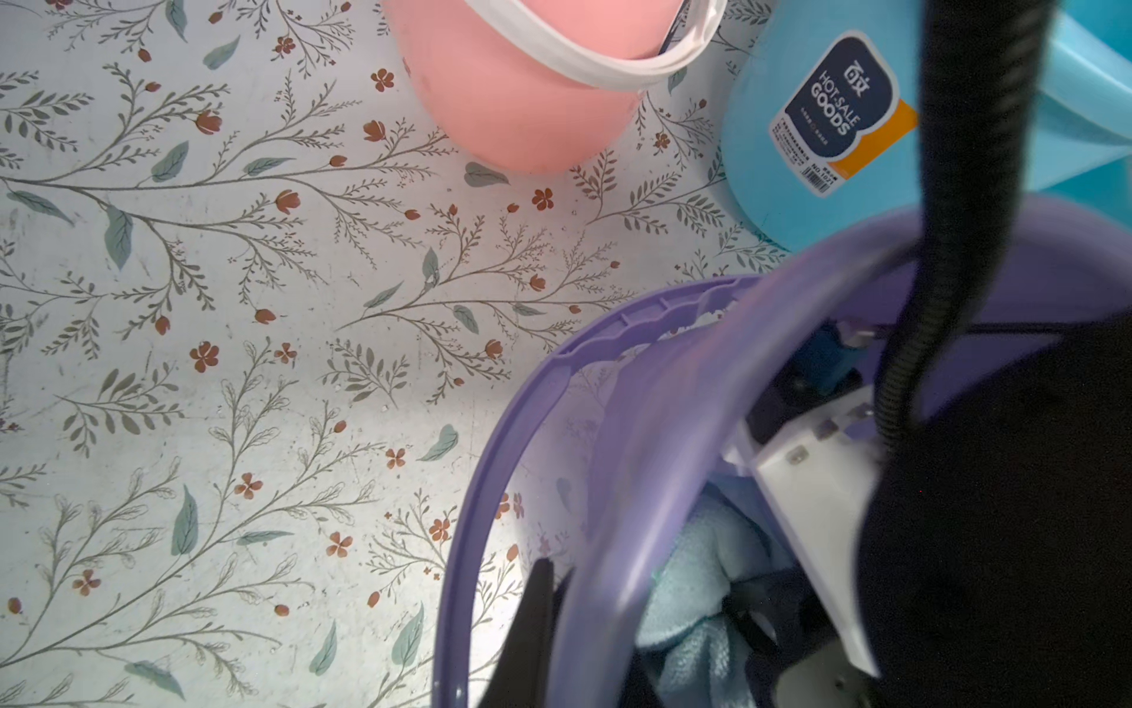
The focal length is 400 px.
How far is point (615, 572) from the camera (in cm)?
6.1
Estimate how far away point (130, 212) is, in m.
0.251
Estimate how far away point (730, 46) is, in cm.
33.6
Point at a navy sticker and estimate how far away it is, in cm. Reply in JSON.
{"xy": [846, 97], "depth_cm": 19.1}
